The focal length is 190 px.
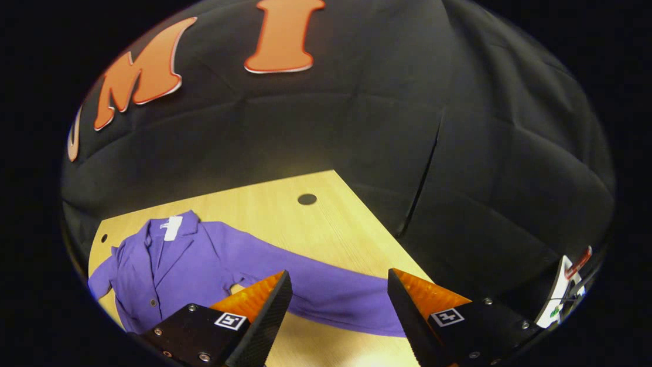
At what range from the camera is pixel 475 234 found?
0.535m

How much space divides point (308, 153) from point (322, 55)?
326 millimetres

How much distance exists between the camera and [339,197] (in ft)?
1.727

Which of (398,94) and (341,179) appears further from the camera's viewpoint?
(341,179)

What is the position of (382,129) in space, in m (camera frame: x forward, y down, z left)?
(0.557, -0.197, -0.175)

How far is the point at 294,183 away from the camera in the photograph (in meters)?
0.596

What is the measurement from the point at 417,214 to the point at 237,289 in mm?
811

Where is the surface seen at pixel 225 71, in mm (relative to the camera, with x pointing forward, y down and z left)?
(303, -287, 226)

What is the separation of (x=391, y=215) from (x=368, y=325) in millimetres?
693

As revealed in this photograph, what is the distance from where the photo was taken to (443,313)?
55mm

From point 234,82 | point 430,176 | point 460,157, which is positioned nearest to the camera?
point 234,82

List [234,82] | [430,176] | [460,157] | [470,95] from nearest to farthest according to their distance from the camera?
[234,82] → [470,95] → [460,157] → [430,176]

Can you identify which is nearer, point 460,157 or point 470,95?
point 470,95

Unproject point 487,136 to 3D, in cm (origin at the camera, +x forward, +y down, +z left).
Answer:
(42.6, -19.1, -51.9)

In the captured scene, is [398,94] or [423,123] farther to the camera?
[423,123]

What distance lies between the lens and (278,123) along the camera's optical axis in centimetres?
46.2

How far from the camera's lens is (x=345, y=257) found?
33.6 centimetres

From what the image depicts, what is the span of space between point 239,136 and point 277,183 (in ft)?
0.722

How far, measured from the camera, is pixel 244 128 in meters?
0.435

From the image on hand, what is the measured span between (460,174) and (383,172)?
299 millimetres

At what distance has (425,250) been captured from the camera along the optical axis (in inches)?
31.20

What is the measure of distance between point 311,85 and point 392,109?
258mm

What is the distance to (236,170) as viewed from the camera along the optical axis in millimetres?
522
